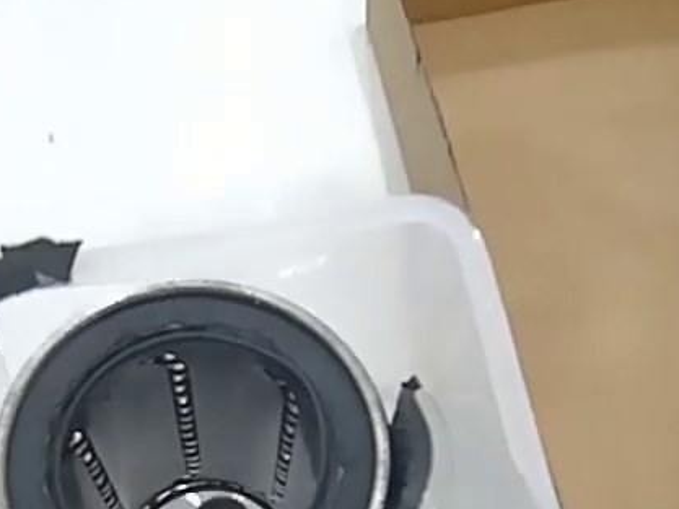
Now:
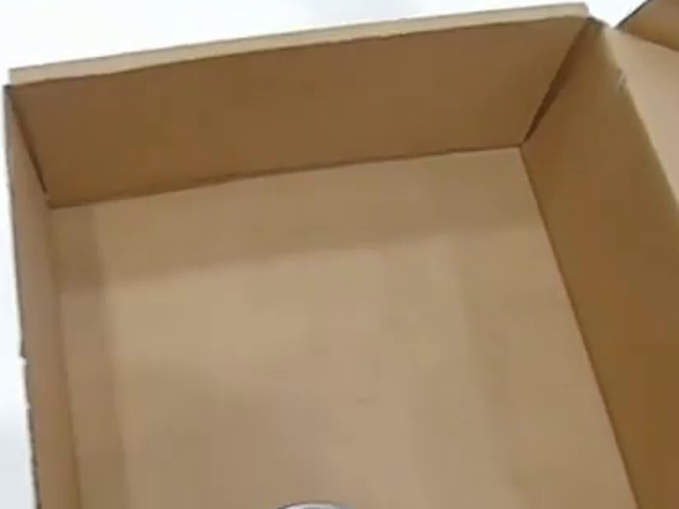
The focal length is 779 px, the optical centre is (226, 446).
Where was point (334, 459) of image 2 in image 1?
[651, 194]
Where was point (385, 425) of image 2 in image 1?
out of view
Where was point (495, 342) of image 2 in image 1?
out of view
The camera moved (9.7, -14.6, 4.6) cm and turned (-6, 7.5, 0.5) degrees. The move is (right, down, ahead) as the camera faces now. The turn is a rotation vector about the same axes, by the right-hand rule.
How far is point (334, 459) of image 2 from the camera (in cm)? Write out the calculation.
Match in image 1: (651, 194)
Lens distortion: too large to triangulate
Depth by eye ≈ 28.1 cm
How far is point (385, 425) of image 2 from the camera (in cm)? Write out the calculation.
Match in image 1: out of view, so can't triangulate
Depth by eye ≈ 28.5 cm
